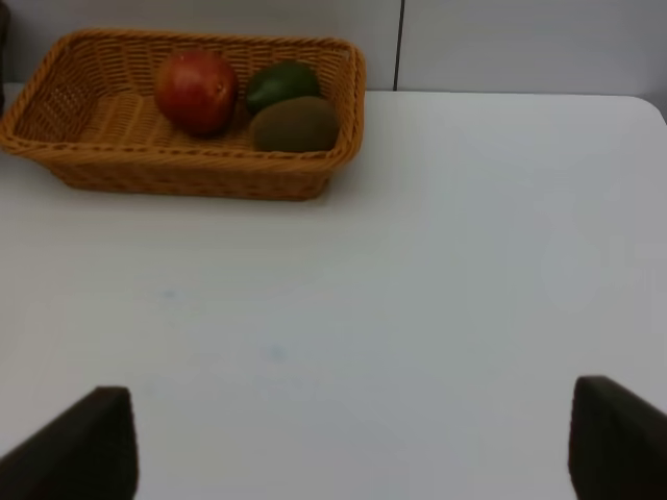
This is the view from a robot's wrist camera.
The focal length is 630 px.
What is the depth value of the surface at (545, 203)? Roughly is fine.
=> Approx. 0.55 meters
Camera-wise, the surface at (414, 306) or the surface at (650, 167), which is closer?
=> The surface at (414, 306)
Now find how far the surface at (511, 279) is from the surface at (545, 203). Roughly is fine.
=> Approx. 0.10 meters
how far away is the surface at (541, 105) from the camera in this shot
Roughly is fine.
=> Approx. 0.66 meters
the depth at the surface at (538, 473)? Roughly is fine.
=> Approx. 0.38 meters
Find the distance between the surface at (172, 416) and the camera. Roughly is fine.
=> Approx. 0.41 meters
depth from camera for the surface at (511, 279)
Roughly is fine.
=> Approx. 0.49 meters
